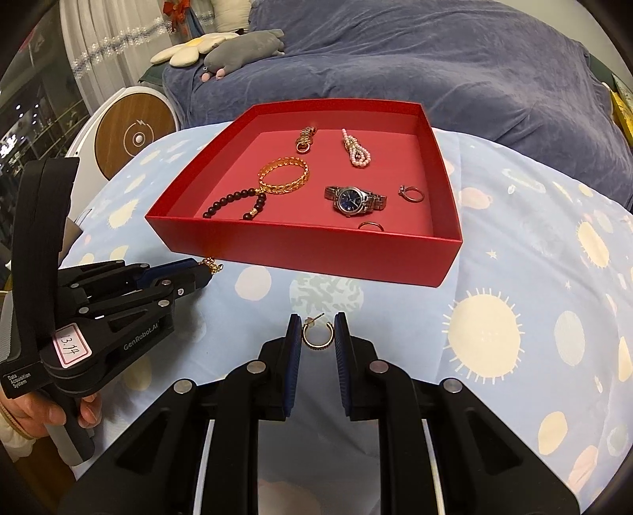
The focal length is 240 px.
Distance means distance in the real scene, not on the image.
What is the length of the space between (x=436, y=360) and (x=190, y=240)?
0.652 ft

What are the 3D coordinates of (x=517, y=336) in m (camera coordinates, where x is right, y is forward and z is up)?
(0.141, 0.120, -0.056)

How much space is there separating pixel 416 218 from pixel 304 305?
0.386ft

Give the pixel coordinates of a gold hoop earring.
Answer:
(317, 337)

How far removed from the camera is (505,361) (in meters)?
0.11

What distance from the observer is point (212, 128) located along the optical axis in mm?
402

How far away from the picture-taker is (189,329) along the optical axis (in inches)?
6.28

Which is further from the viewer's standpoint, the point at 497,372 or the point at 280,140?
the point at 280,140

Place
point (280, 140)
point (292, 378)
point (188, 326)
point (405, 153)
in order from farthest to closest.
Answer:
point (280, 140) → point (405, 153) → point (188, 326) → point (292, 378)

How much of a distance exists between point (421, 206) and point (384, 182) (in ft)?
0.15

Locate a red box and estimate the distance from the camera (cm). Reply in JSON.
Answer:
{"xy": [317, 258], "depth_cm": 15.9}

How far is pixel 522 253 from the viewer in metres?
0.16

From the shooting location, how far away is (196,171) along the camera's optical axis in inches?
8.80

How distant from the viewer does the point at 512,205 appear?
7.29 inches

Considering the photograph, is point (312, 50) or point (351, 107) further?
point (312, 50)

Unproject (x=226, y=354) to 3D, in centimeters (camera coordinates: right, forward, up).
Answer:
(-6.0, 14.6, -6.5)

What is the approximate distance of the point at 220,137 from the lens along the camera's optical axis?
9.83 inches

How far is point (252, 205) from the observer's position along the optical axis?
0.23m

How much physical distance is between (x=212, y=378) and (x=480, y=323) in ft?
0.60
